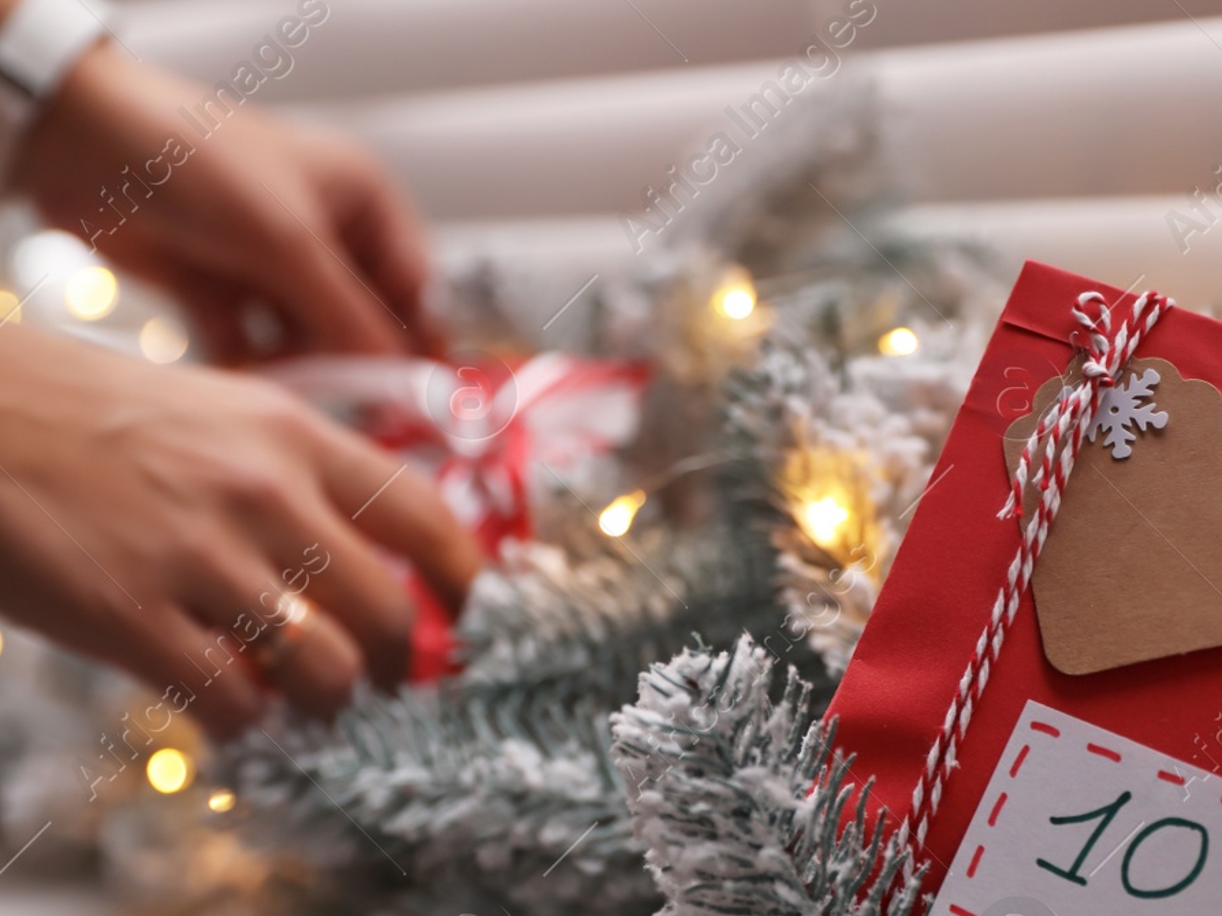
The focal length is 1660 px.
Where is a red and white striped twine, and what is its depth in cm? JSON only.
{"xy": [1038, 522], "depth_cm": 35.3}
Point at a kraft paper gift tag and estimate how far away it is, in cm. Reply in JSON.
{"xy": [1147, 529], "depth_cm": 35.2}
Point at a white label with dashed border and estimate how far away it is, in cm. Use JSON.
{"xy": [1125, 859], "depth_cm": 34.1}
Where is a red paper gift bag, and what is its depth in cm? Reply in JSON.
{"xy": [1147, 737], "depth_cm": 34.6}
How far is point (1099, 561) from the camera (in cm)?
35.1
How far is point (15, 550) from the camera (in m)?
0.471
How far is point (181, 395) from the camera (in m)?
0.501
